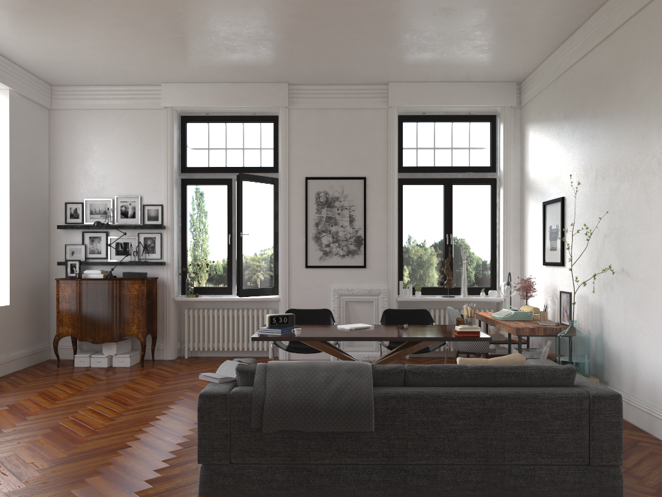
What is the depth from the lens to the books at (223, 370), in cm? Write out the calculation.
Opposite edges: (205, 380), (245, 360)
Actual size parallel to the image plane ≈ 31.0 cm
Apparent size = sqrt((245 - 205)^2 + (380 - 360)^2) = 45 px
Focal length ≈ 570 px
Distance = focal length * actual size / apparent size = 570 * 31.0 / 45 = 392.7 cm
